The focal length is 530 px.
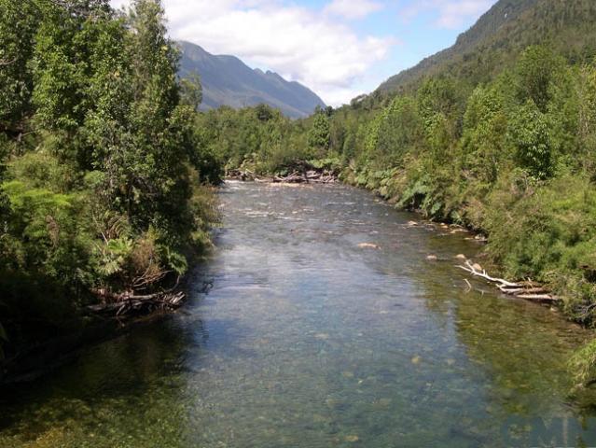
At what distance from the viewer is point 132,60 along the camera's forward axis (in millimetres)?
29688

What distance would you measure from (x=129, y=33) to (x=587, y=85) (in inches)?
1544

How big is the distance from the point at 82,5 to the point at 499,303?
92.3 ft

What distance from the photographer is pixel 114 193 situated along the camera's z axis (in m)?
24.5

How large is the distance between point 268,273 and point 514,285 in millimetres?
14204

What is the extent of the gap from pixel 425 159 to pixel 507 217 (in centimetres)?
3368

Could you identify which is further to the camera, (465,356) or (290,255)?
(290,255)

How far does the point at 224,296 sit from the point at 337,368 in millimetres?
10280

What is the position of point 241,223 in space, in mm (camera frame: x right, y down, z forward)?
(-5505, -45, 51406)

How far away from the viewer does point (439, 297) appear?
92.1 feet

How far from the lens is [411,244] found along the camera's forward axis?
42.4 meters

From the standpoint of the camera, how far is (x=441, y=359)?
66.3 ft

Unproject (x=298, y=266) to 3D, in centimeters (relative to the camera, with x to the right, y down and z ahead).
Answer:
(0, 280, 3506)

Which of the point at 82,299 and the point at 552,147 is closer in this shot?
the point at 82,299

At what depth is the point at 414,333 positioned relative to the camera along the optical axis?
22.9m

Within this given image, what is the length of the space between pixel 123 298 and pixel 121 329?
1337 mm

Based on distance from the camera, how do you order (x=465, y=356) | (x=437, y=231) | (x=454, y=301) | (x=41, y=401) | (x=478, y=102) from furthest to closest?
1. (x=478, y=102)
2. (x=437, y=231)
3. (x=454, y=301)
4. (x=465, y=356)
5. (x=41, y=401)

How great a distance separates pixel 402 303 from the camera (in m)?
27.1

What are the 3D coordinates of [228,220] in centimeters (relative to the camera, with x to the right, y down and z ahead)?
(-692, -32, 5256)

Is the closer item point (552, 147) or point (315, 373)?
point (315, 373)

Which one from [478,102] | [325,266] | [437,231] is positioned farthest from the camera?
[478,102]

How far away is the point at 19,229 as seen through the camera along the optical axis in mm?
19016

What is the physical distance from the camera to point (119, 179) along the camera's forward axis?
78.5ft
